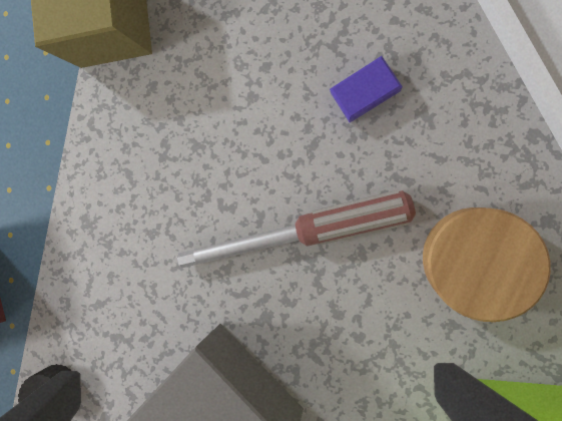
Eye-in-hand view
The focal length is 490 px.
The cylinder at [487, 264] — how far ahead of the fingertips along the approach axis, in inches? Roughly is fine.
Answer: Approx. 4in.
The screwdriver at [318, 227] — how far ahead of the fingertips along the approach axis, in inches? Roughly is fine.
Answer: Approx. 5in.
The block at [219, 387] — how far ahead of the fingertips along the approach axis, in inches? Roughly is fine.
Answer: Approx. 4in.
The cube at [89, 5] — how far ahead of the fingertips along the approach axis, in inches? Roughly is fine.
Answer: Approx. 5in.
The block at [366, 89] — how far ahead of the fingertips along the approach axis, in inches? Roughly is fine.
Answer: Approx. 5in.
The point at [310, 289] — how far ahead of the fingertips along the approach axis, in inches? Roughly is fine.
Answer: Approx. 5in.
